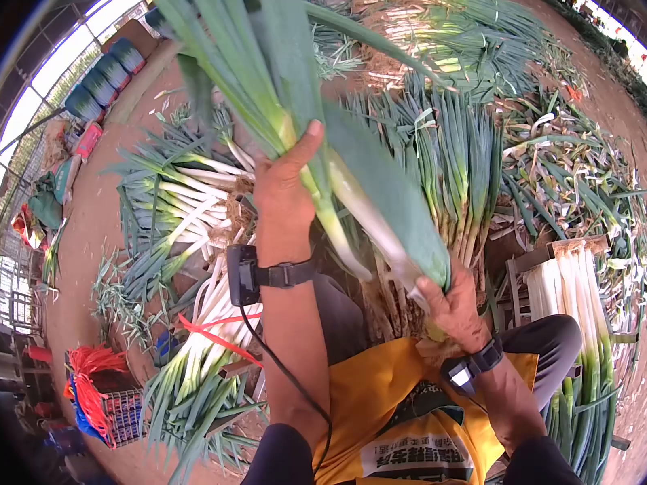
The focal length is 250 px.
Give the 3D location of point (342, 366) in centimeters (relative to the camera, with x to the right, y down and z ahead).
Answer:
(2.3, 16.9, 30.9)

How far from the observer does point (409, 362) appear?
0.419m

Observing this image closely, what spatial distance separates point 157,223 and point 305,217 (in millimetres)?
995

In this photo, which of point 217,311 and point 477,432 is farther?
point 217,311

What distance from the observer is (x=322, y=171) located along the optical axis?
27.6 cm

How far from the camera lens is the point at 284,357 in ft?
0.834

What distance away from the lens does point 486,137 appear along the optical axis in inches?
31.39

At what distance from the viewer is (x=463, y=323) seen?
26.9 centimetres

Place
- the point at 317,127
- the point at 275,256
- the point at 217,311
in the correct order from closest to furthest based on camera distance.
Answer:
the point at 317,127
the point at 275,256
the point at 217,311

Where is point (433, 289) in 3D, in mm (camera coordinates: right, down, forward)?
(133, 57, 280)

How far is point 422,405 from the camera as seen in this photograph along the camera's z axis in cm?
34.5

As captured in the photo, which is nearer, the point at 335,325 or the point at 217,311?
the point at 335,325

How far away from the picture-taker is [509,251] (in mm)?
732

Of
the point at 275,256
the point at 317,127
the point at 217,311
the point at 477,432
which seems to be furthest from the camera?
the point at 217,311

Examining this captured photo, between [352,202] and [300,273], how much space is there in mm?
108

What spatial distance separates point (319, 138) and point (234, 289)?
0.600 feet

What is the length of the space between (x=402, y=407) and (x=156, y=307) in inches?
42.13

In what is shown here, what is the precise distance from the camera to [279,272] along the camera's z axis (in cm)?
25.3

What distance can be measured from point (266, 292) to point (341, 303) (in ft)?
0.423

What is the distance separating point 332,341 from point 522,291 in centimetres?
79.3

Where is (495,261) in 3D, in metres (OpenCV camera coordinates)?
(0.603, 0.068, 0.723)

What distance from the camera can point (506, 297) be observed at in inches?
26.00
